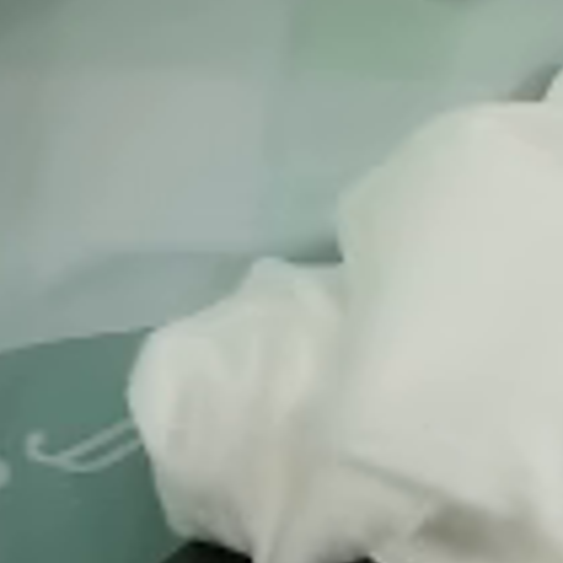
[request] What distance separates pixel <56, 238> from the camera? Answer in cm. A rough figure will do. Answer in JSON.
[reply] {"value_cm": 18}
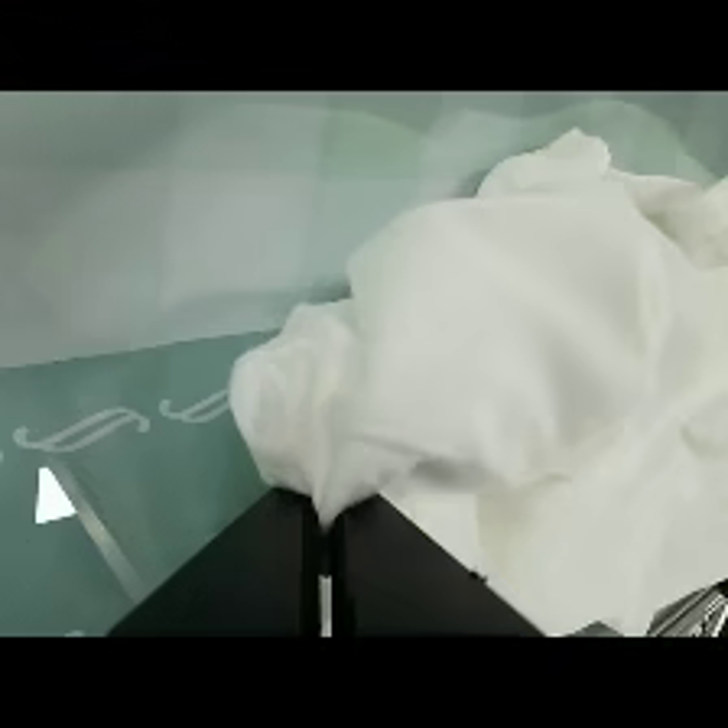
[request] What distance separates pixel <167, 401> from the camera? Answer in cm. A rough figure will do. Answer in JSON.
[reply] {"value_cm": 19}
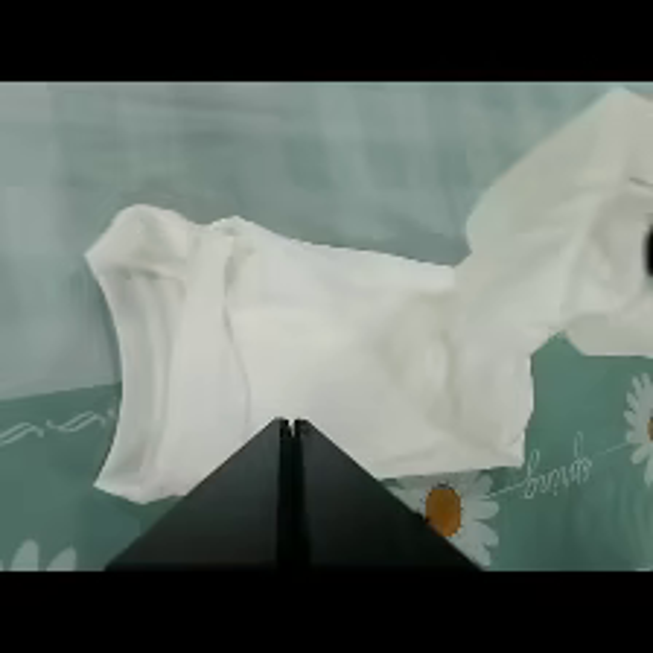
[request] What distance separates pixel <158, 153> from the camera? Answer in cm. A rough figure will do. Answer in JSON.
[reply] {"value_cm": 44}
